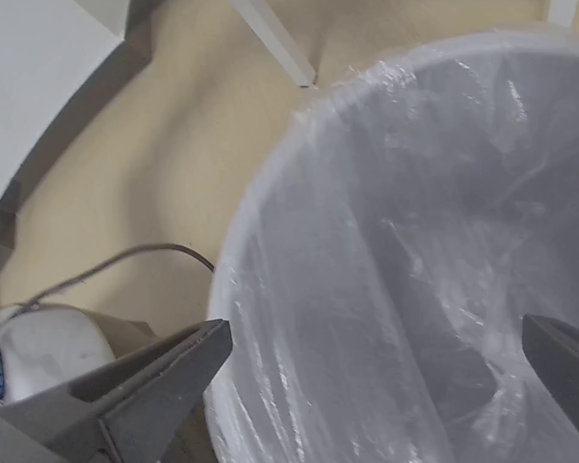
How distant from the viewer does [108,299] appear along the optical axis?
605 millimetres

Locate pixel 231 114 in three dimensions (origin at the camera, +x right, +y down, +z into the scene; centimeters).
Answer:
(-10.5, -19.3, 52.4)

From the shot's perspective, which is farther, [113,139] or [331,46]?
[113,139]

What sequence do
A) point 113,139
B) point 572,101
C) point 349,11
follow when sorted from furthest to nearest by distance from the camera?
point 113,139, point 349,11, point 572,101

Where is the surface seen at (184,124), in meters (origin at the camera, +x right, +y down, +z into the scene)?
(-0.206, -0.194, 0.588)

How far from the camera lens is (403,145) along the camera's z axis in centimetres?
13.5

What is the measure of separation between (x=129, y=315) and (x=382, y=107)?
1.911 feet

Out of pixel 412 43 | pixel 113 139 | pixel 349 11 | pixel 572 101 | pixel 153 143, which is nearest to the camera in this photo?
pixel 572 101

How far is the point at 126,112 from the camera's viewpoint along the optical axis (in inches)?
28.80

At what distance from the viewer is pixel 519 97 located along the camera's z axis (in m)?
0.105

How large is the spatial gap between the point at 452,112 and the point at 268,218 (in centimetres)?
9.3

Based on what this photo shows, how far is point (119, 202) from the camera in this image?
0.650m

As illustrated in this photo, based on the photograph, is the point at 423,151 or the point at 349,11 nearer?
the point at 423,151

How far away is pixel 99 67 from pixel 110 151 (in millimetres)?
220

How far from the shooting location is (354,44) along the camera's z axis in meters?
0.421

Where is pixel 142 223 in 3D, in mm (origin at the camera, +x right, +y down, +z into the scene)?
(-271, -8, 589)

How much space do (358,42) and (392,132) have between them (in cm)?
38.0

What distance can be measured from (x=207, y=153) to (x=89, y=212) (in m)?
0.388

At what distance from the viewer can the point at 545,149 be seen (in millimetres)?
117

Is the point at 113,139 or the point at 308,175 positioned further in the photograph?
the point at 113,139

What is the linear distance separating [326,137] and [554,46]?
10.5cm

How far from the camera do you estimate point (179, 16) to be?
73.6 cm

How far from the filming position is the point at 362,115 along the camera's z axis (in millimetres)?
120
